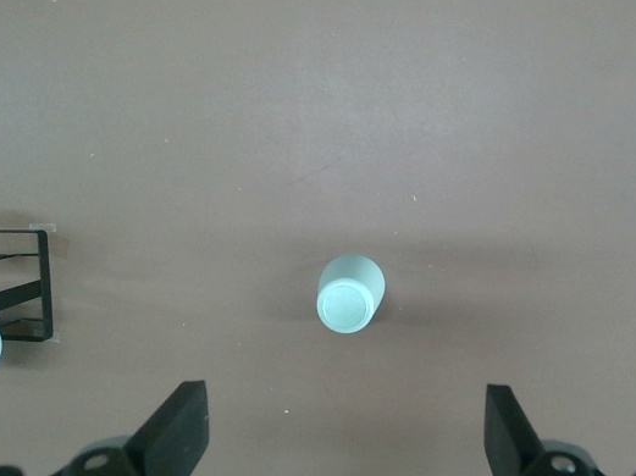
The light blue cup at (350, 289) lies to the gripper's left.
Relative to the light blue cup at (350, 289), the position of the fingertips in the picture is lower.
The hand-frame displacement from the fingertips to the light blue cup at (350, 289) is 0.017 m left, 0.037 m down and 0.287 m forward.
